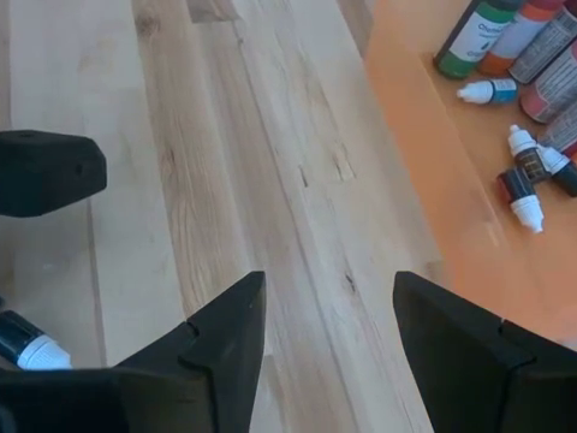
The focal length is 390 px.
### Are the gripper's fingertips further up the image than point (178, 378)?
yes

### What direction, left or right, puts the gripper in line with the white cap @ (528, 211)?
right

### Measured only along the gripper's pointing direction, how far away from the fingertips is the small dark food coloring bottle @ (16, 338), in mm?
62 millimeters

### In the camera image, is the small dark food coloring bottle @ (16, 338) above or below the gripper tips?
below

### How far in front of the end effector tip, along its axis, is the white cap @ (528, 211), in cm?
16.1 centimeters

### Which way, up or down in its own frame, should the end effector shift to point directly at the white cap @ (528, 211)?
down

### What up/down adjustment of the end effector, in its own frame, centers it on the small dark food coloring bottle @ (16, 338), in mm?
down by 66 millimeters

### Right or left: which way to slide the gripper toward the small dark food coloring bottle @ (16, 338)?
left

